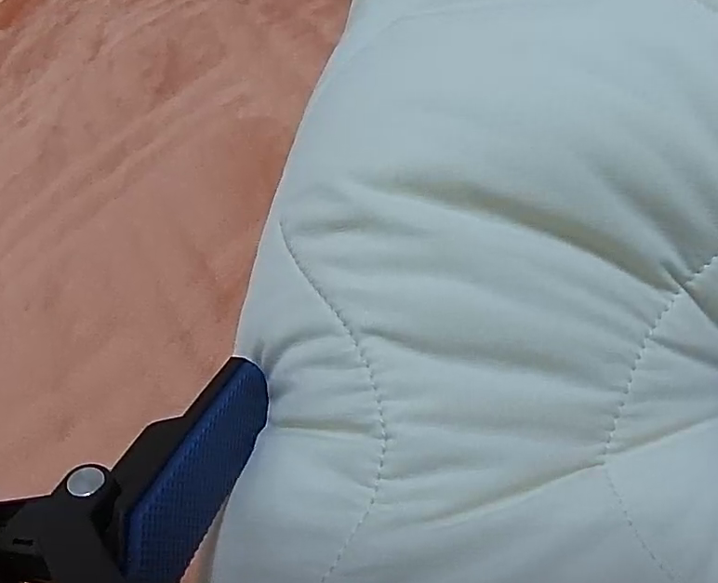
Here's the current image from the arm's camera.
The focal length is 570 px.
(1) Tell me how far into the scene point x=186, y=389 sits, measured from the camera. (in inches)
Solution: About 6.9 inches from the camera.
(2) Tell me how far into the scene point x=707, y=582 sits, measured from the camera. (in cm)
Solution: Around 7.8 centimeters.
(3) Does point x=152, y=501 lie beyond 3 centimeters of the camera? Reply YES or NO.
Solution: YES
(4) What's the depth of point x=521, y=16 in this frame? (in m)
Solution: The camera is 0.111 meters from point x=521, y=16.
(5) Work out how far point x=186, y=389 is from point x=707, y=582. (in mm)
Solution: About 149 millimeters apart.
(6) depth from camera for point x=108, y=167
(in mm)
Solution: Somewhere near 225 millimeters.
